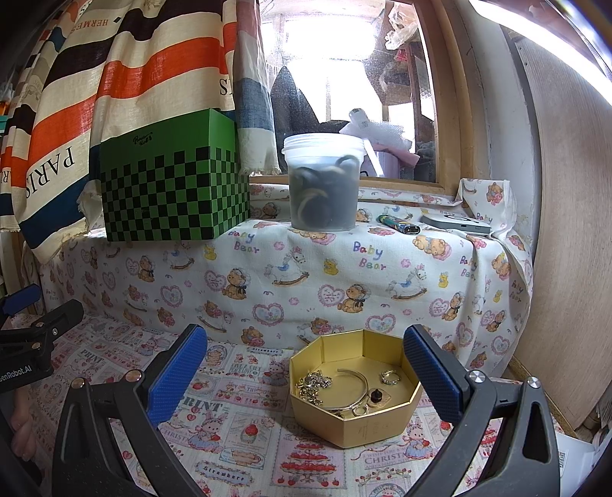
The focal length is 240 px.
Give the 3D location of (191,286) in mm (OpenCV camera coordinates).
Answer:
(-141, 35, 263)

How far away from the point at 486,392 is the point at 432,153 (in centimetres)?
44.6

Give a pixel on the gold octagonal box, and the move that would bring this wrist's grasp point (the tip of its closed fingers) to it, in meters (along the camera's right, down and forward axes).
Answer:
(354, 398), offset (0.045, 0.097, 0.062)

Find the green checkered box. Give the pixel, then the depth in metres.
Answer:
[172, 191], 0.206 metres

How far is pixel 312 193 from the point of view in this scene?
9.53 inches

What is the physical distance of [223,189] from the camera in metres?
0.237

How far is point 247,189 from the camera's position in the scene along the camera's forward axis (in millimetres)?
325

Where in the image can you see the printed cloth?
(237, 432)

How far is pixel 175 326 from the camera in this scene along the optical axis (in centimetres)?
28.3

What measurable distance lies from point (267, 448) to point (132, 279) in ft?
0.901

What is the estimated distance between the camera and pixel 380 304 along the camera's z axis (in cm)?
25.4

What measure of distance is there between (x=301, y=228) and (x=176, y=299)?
0.610ft

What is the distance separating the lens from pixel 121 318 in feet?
0.949

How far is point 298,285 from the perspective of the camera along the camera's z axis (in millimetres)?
254

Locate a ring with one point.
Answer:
(390, 377)

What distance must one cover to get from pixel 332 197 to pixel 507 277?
0.254m

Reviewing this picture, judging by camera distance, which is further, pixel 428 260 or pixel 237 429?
pixel 428 260

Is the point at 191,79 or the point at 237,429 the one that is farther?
the point at 191,79

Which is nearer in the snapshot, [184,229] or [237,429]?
[237,429]

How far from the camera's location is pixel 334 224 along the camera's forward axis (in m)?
0.251

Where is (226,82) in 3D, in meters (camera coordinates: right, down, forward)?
(-0.133, -0.292, 0.293)
